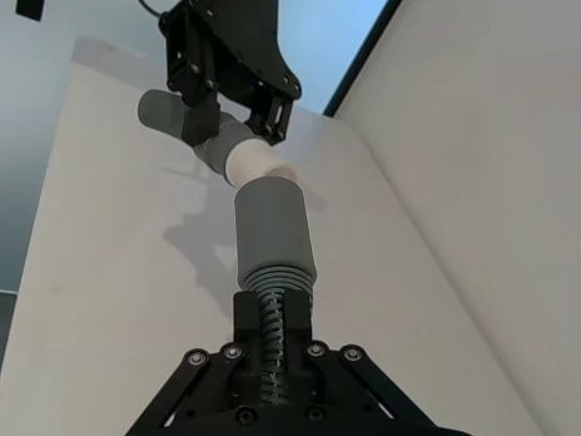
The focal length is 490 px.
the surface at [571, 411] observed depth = 45.4 centimetres
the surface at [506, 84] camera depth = 55.3 centimetres
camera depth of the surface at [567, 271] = 47.3 centimetres
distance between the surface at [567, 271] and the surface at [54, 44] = 62.9 centimetres
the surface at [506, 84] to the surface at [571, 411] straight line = 33.4 centimetres
